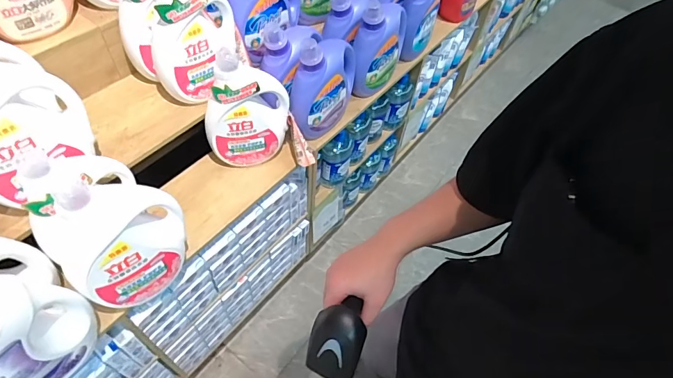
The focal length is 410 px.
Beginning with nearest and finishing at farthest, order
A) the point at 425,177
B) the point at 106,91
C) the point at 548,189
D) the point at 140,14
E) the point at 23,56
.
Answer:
the point at 548,189, the point at 23,56, the point at 140,14, the point at 106,91, the point at 425,177

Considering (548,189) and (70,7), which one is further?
(70,7)

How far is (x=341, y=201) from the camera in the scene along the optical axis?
1.670 metres

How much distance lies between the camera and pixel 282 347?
163.1cm

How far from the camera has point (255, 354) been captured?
1.584 m

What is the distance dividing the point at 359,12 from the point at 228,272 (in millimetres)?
848

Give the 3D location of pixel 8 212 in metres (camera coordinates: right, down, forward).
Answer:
(-0.665, 0.049, 0.829)

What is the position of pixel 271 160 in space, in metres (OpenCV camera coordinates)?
(-0.179, -0.080, 1.127)

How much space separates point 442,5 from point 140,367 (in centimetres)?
162.5

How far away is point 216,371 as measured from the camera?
4.983ft

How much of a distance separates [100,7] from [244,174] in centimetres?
54.1

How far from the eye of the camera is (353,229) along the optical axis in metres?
1.969

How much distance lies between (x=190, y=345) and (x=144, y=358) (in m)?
0.196

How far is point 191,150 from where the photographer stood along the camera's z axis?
1.067 metres

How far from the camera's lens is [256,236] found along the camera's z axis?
1172mm

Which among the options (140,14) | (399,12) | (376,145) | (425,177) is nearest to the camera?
(140,14)

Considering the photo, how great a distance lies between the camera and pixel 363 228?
6.530 feet

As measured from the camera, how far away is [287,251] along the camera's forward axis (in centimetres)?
148.7

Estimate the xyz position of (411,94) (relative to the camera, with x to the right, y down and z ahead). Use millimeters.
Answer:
(304, -386, 1662)

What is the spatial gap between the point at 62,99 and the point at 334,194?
0.920 metres

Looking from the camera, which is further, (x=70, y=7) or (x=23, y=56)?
(x=70, y=7)

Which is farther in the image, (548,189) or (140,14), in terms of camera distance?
(140,14)

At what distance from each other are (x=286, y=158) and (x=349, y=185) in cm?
58.7
